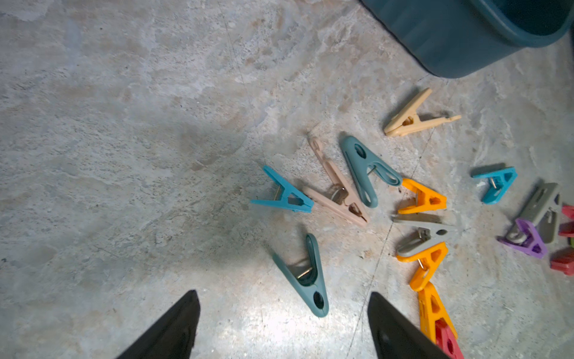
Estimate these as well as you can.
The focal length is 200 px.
**If the jaws kept going straight ahead, would they pass within 0.03 m of the dark teal clothespin near (305,277)?**
no

**How far past the fingertips, in the pointing direction, is the dark teal clothespin near (305,277)? A rough figure will do.**
approx. 0.05 m

